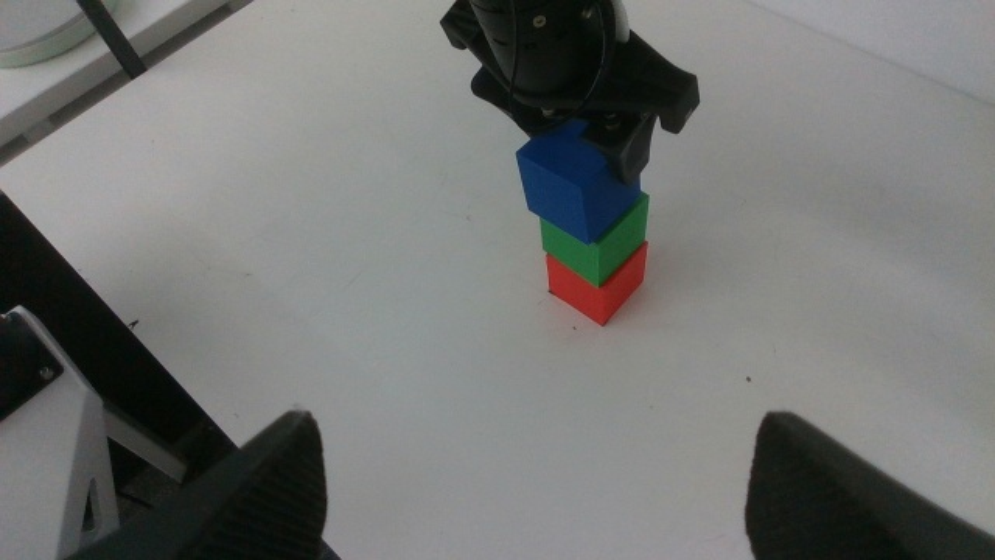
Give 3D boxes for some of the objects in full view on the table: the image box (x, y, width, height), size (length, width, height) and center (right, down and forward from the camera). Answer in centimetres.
red cube: [546, 241, 102, 84]; [6.8, 3.4, 4.9]; [6.9, 0.6, 48.9] cm

